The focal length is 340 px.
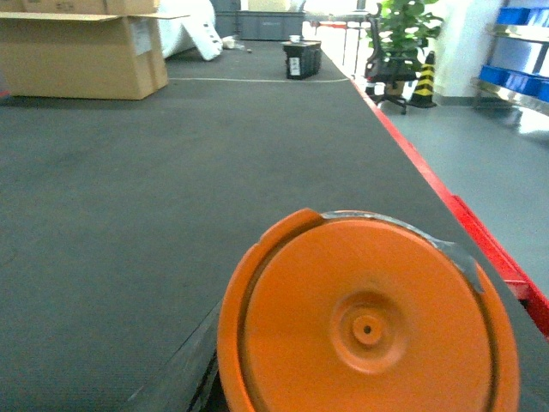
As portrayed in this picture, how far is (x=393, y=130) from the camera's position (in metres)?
0.927

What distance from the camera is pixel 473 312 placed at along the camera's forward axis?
65 millimetres

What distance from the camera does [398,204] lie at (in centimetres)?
59.7

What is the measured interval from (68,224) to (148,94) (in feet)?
2.673

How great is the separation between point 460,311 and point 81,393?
1.164 ft

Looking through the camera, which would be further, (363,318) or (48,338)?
(48,338)

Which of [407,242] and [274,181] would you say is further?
[274,181]

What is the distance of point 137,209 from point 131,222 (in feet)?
0.129

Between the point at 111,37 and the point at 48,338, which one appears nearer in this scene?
the point at 48,338

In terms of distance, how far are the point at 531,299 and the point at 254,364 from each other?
0.484 metres

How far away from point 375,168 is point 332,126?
0.277 m

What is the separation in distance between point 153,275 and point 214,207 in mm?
174

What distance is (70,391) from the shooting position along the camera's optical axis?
311mm

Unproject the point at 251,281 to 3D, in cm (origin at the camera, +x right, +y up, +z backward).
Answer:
(-0.6, -1.3, -6.8)

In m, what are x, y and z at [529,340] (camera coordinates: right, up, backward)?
(0.265, -0.135, -0.367)

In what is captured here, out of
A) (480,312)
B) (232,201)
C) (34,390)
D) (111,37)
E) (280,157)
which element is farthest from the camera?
(111,37)

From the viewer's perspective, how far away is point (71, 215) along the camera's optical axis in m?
0.543

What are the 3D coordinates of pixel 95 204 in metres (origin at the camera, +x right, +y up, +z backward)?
(-0.310, 0.016, -0.573)

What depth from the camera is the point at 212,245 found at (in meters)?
0.483

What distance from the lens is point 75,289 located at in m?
0.407

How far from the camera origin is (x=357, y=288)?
0.067 metres

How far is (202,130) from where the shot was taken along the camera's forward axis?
90.1 centimetres

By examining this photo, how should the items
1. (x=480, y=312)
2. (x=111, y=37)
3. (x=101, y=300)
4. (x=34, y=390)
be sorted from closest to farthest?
(x=480, y=312), (x=34, y=390), (x=101, y=300), (x=111, y=37)
